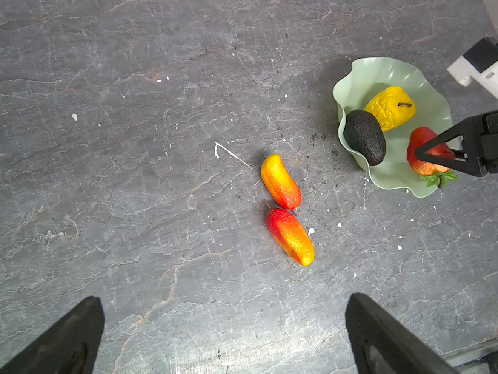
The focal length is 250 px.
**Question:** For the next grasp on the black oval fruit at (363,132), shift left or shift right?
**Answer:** From what I can see, right.

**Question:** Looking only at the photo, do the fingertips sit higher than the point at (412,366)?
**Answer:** Yes.

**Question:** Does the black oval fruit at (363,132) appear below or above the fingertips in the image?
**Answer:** The black oval fruit at (363,132) appears above the fingertips in the image.

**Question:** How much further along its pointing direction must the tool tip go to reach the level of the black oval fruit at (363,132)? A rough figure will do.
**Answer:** Approx. 32 cm.

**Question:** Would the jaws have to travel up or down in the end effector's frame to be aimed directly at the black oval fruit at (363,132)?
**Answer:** Go down.

